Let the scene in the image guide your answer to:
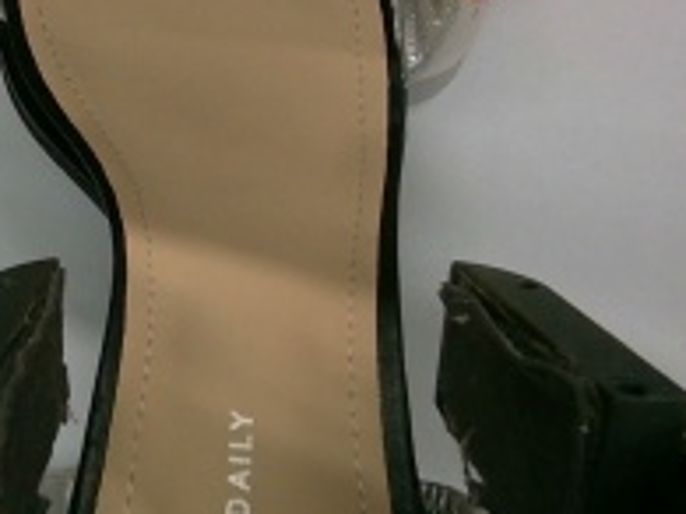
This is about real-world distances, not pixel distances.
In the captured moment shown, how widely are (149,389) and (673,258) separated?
12.9 cm

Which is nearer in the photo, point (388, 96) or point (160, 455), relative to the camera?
point (160, 455)

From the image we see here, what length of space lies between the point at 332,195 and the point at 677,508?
3.27 inches

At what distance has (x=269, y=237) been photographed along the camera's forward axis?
0.137 metres

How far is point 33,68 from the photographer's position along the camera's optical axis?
144mm

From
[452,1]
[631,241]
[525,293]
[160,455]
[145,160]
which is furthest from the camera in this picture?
[631,241]

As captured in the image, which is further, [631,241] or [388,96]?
[631,241]

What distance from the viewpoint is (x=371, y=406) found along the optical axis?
0.420 ft

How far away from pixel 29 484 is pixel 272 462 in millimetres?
52

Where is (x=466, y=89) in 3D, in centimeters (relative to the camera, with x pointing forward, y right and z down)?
(19.6, 2.9, -4.1)

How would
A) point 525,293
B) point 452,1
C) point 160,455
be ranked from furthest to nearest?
point 452,1 > point 160,455 > point 525,293

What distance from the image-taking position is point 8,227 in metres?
0.162

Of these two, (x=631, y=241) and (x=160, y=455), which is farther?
(x=631, y=241)

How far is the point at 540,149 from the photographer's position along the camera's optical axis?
0.195 meters

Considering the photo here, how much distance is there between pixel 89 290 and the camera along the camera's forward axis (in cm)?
16.1

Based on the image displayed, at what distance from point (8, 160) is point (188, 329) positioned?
2.88 inches

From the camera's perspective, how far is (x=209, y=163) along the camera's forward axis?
141 millimetres

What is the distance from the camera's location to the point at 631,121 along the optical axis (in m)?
0.202

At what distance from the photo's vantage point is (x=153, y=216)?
0.134 metres

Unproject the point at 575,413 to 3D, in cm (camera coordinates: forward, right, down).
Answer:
(7.4, 2.0, 1.4)

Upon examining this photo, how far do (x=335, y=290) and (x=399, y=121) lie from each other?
3.9 centimetres

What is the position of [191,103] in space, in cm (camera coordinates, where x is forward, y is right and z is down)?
(14.5, -2.9, -3.0)

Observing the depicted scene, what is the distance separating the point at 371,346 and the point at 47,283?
0.206 feet
